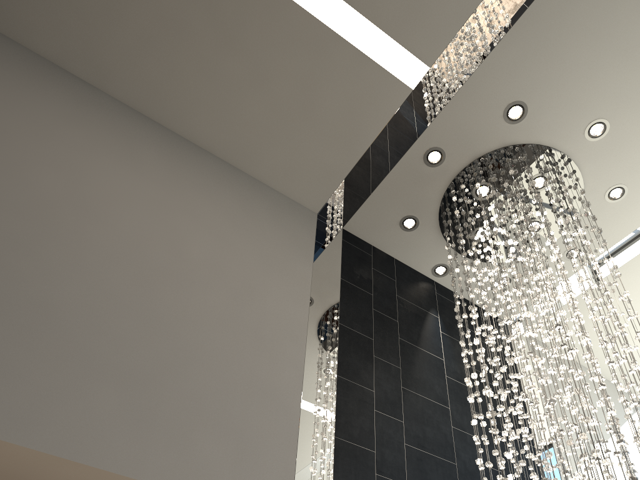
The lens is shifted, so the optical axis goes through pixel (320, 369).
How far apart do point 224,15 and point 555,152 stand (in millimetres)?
2900

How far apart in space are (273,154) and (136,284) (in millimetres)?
1962

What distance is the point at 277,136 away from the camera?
464cm

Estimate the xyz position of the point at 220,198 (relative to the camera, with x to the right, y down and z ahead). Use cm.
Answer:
(-84, -144, 454)

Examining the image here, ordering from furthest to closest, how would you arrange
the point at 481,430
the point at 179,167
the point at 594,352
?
the point at 594,352, the point at 481,430, the point at 179,167

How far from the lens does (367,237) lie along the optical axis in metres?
5.44

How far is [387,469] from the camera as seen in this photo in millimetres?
4006

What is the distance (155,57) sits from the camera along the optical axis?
4183mm

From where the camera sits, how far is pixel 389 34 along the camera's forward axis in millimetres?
3978

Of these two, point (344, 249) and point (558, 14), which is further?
point (344, 249)

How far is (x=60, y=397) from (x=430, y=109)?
3.56 meters

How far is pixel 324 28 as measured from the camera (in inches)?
156

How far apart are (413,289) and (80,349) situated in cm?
342

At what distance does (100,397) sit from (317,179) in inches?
116

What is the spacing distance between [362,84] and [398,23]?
0.49m

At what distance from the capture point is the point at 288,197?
16.8 feet

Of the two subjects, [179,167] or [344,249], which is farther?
[344,249]

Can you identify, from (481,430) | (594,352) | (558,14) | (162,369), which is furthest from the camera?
(594,352)

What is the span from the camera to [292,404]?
3.82 metres

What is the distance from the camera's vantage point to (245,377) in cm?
371

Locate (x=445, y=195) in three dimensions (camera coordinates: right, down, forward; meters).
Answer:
(1.17, -1.62, 5.01)

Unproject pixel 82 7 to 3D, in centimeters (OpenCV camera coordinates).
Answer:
(-173, -265, 394)
